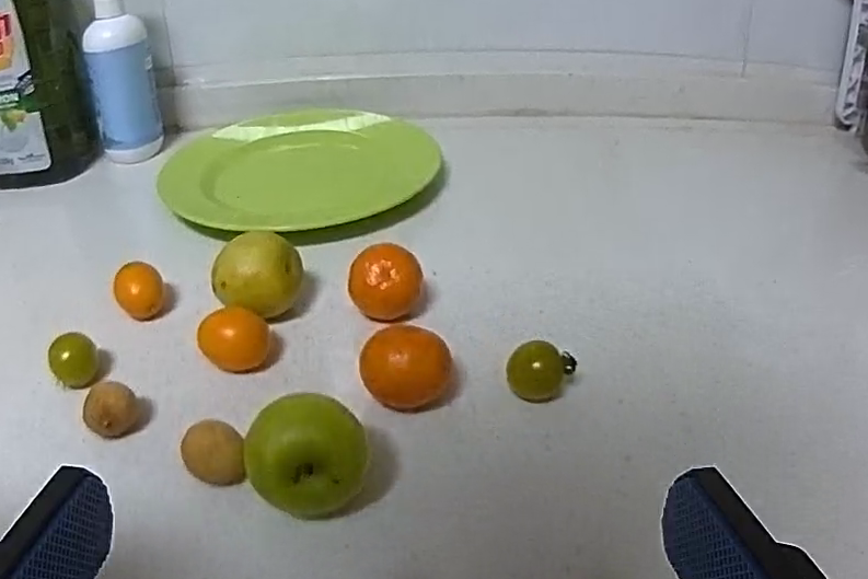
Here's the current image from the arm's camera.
The physical width of the green apple at column 308, row 453 comes out to 0.048 m.
Of the green apple at column 308, row 453 and the green plate, the lower depth value goes to the green apple.
The distance of the green plate at column 296, row 172 from the green apple at column 308, row 453 is about 0.334 m.
